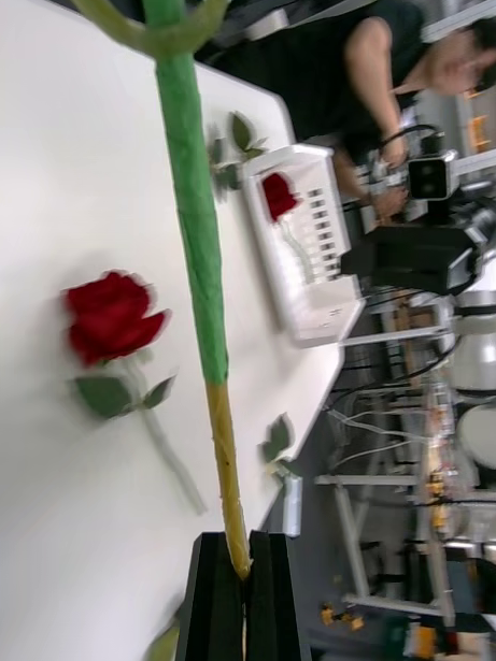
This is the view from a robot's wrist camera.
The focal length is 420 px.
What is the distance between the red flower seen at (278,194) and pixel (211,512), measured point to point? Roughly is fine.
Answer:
558 millimetres.
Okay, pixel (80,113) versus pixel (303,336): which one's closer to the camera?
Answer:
Pixel (80,113).
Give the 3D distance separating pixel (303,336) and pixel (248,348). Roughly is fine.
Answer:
175 millimetres.
